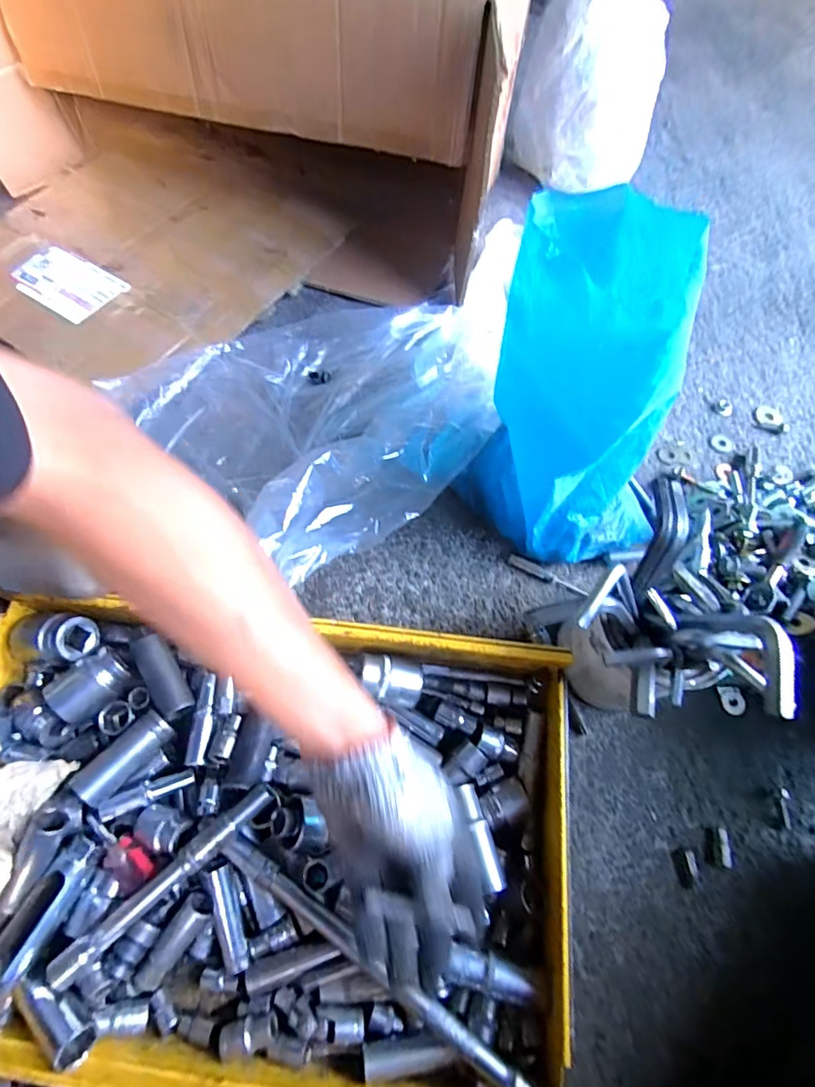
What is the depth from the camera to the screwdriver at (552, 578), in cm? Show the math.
Opposite edges: (508, 558), (586, 596)
Actual size parallel to the image plane ≈ 9.7 cm
Apparent size = √((586 − 508)² + (596 − 558)²) = 87 px
Focal length ≈ 490 px
Depth = focal length × actual size ÷ apparent size = 490 × 9.7 ÷ 87 = 54.6 cm
